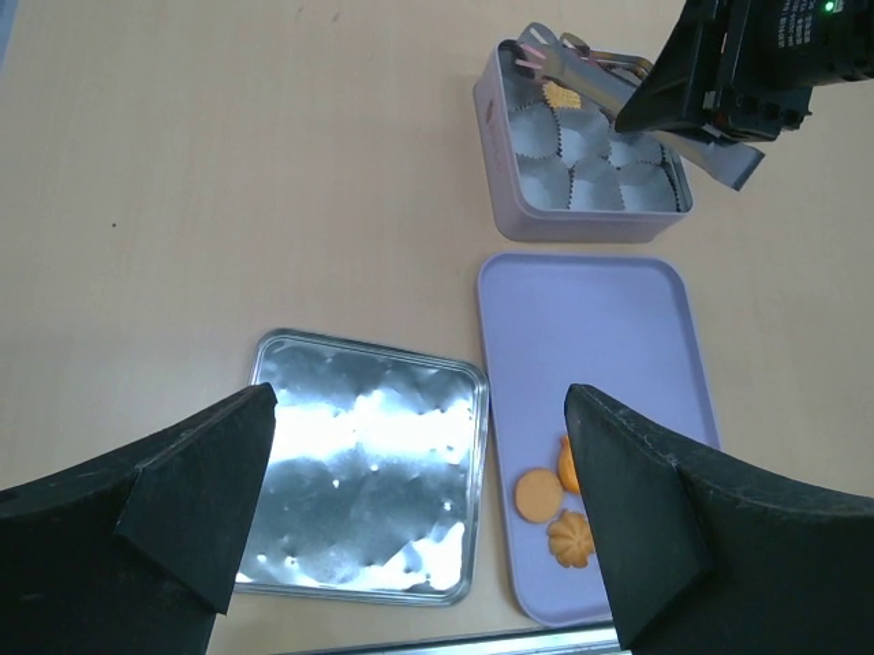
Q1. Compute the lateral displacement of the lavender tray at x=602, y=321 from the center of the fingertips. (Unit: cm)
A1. 15.7 centimetres right.

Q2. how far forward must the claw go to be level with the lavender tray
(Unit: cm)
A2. Roughly 24.0 centimetres.

